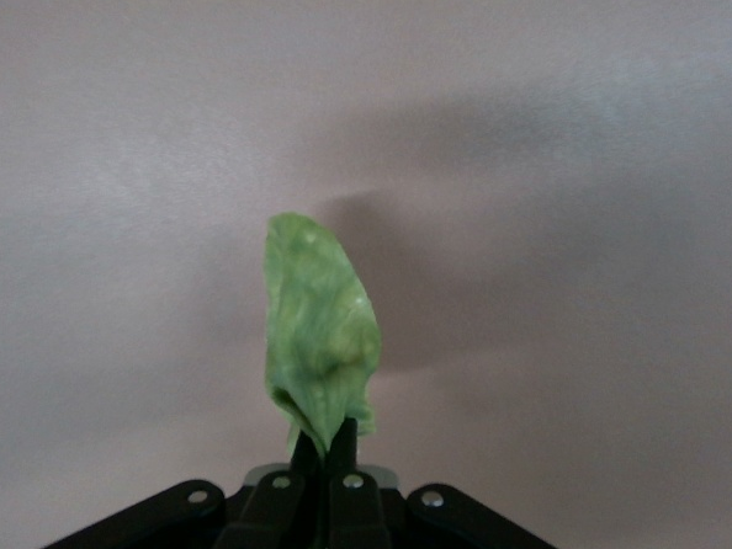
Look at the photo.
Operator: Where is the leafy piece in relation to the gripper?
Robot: The leafy piece is held between the tips of the gripper's fingers.
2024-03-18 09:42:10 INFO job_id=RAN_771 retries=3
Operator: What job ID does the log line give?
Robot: The job ID is RAN_771.
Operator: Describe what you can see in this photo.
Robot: A black gripper with metal screws is pinching a crinkled green leafy piece. Behind it is a plain, greyish surface with soft shadows and a slight shine.
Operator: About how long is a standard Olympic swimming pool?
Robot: 50 metres
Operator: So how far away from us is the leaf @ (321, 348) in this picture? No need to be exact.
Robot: 157mm.
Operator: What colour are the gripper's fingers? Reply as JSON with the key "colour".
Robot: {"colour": "black"}
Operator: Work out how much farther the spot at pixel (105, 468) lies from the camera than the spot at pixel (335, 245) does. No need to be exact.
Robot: 85mm.
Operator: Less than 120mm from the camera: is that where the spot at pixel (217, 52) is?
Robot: No.
